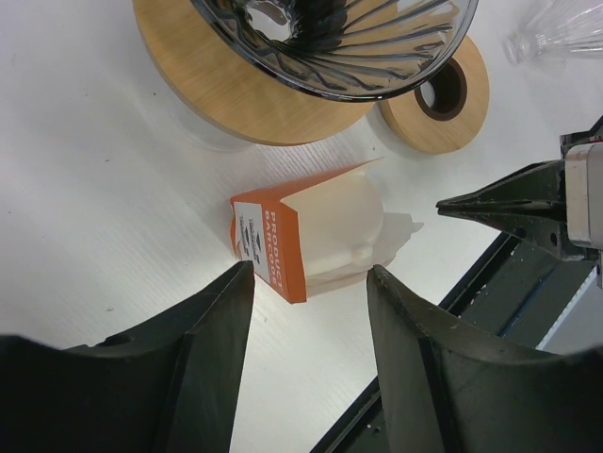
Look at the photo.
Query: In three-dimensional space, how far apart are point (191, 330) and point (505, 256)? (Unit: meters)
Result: 0.420 meters
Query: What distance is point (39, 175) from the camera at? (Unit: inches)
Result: 9.7 inches
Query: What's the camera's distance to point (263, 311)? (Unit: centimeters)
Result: 31.3 centimeters
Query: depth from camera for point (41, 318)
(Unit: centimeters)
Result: 25.2 centimeters
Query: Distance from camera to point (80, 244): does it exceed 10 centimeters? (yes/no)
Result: yes
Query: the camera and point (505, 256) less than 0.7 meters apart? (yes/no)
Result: yes
